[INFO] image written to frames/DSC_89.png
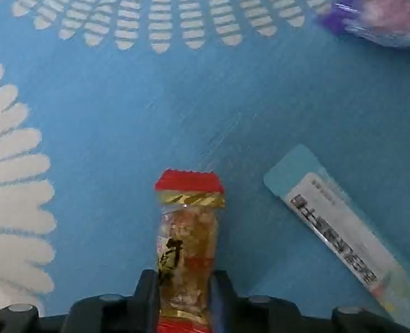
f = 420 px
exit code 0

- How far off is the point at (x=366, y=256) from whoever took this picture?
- About 15.5cm
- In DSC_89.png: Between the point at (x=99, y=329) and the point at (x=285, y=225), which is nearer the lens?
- The point at (x=99, y=329)
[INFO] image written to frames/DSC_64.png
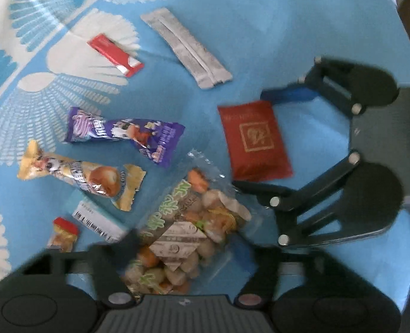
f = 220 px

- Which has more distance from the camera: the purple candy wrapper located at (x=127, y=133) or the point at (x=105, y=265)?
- The purple candy wrapper located at (x=127, y=133)
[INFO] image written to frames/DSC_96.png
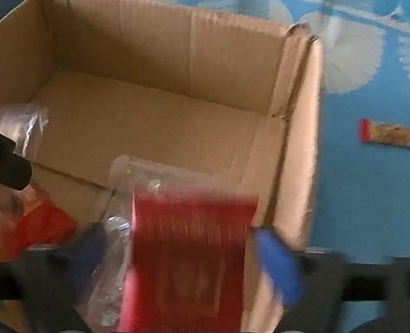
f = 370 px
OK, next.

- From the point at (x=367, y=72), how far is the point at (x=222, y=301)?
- About 41.9cm
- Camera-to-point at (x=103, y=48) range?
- About 36.4cm
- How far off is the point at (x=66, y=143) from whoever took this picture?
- About 33.4cm
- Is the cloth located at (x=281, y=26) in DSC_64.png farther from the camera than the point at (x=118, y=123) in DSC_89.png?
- Yes
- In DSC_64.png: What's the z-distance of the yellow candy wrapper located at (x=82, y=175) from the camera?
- About 15.9cm
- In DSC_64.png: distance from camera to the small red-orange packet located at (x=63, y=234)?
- About 15.6cm
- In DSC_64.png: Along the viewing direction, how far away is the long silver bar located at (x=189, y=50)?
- About 22.0cm
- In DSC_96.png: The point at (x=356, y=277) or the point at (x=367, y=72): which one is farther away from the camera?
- The point at (x=367, y=72)
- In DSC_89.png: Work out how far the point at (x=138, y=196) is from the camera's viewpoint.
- About 17.3cm
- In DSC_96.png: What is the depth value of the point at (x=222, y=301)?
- About 12.9cm
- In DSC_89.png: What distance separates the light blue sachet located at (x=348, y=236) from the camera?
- About 15.7cm
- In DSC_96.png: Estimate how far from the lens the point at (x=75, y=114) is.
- About 35.6cm
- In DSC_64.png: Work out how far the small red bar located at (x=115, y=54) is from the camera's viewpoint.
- About 22.2cm
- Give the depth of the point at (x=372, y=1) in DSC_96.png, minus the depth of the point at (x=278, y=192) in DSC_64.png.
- 31.6cm
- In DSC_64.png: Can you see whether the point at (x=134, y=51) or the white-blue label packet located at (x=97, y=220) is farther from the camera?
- The point at (x=134, y=51)
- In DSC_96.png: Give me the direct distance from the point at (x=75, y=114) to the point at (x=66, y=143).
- About 3.8cm
